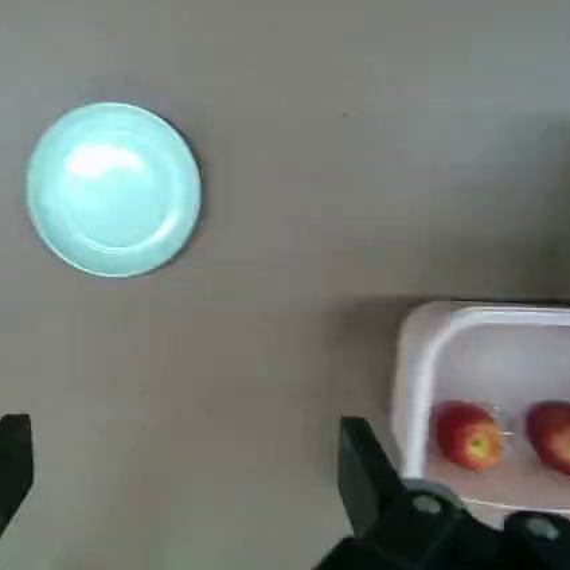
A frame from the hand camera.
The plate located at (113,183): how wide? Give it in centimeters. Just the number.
20.2
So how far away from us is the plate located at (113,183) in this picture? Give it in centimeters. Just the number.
61.2
